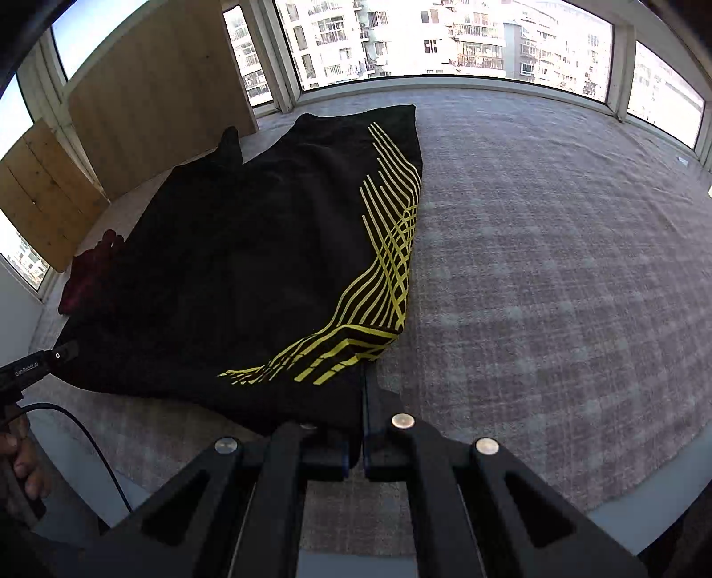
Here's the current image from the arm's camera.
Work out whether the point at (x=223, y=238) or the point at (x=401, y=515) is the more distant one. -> point at (x=223, y=238)
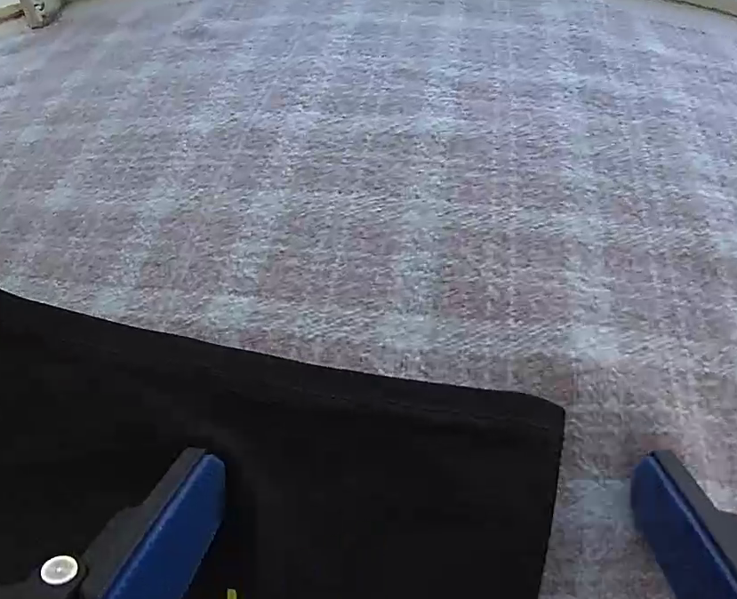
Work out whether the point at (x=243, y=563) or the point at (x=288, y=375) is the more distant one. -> point at (x=288, y=375)
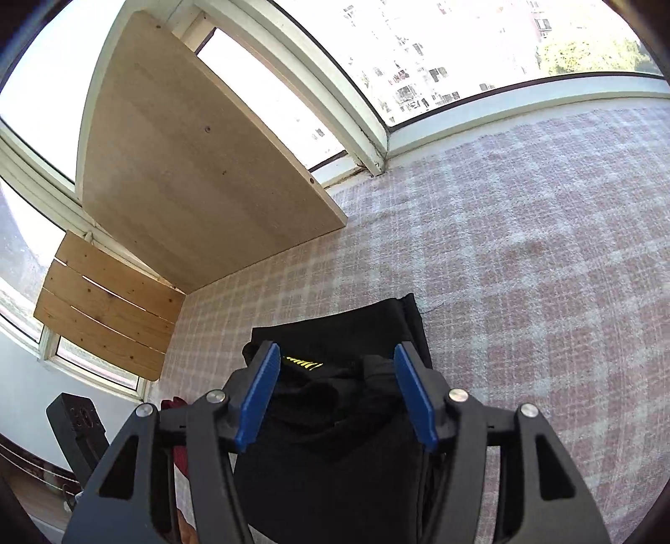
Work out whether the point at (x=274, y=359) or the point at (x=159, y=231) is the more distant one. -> point at (x=159, y=231)
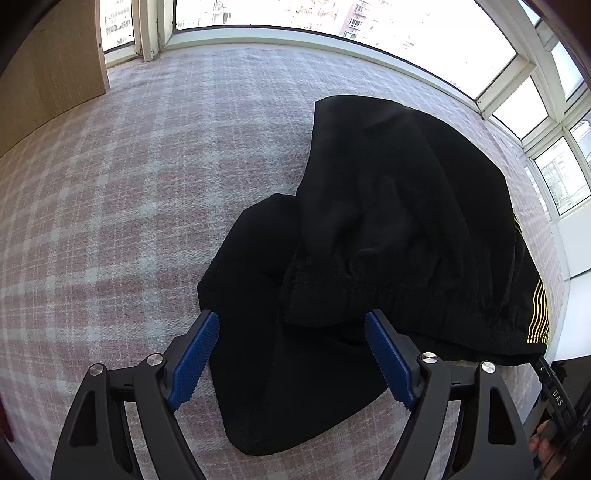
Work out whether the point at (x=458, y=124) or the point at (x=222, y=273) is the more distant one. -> point at (x=458, y=124)
